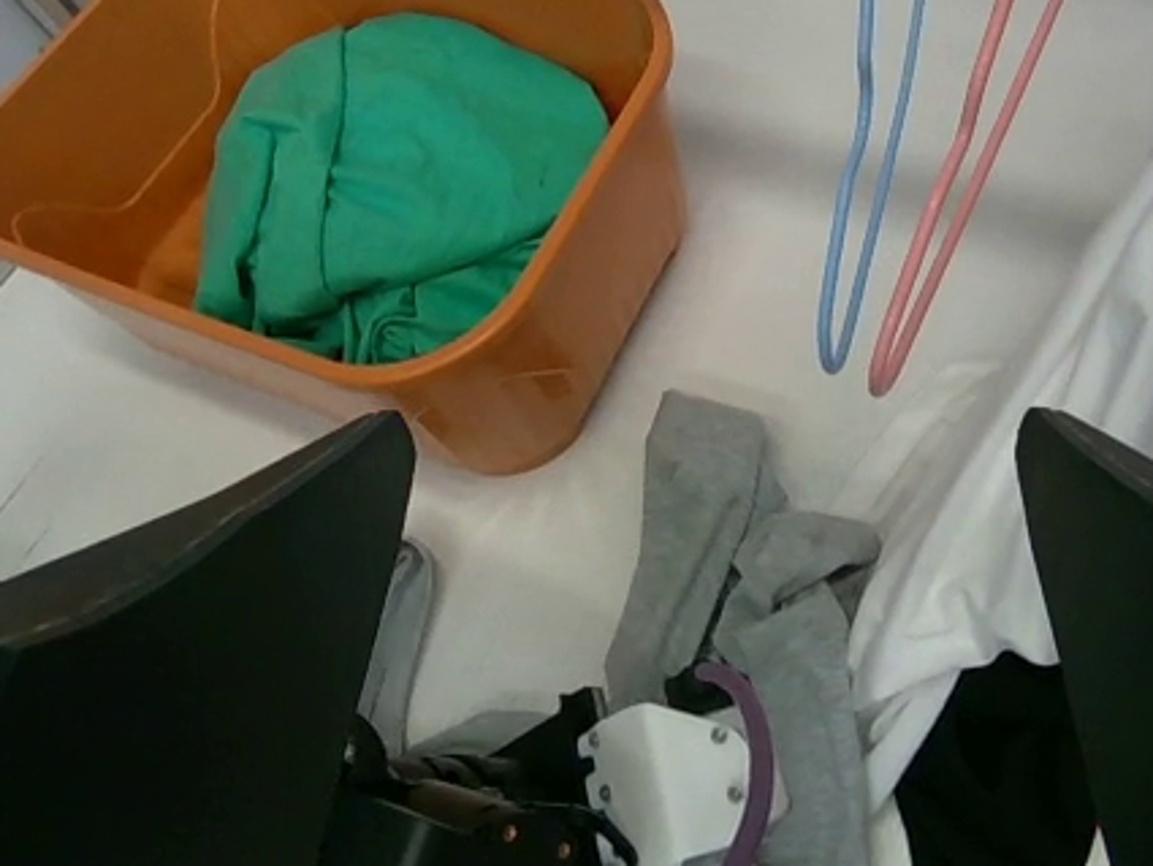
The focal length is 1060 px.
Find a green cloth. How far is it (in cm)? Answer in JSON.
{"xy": [400, 156], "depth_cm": 63.7}
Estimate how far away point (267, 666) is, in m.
0.10
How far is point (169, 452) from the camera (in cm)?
66.8
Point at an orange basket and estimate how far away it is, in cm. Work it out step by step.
Location: (80, 177)
Endpoints: (62, 33), (662, 266)
Apparent span = sqrt((662 - 62)^2 + (266 - 33)^2) = 644 px
True span ≈ 39.1 cm
Distance from the camera = focal length * true span / apparent span = 1060 * 39.1 / 644 = 64.4 cm
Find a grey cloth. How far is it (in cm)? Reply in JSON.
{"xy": [736, 571], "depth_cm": 53.6}
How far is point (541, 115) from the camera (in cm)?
65.0
